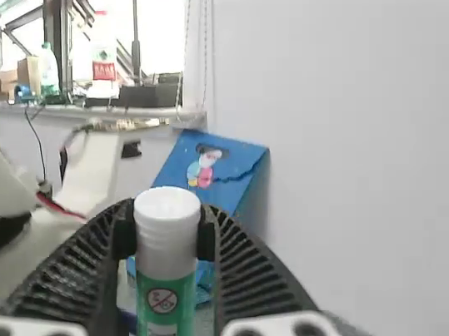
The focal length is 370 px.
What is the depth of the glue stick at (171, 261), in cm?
11.7
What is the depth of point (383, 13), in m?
0.434
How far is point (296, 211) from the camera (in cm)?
52.6
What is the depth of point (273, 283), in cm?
8.8
